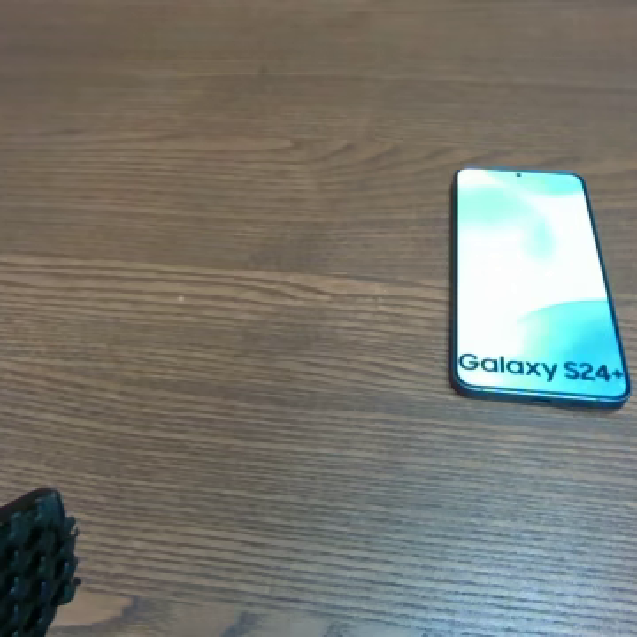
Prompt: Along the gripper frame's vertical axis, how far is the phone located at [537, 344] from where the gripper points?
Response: It's 50mm down in the gripper's frame.

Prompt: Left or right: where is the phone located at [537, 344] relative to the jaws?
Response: The phone located at [537, 344]? right.

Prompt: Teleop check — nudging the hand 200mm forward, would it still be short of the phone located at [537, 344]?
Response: no

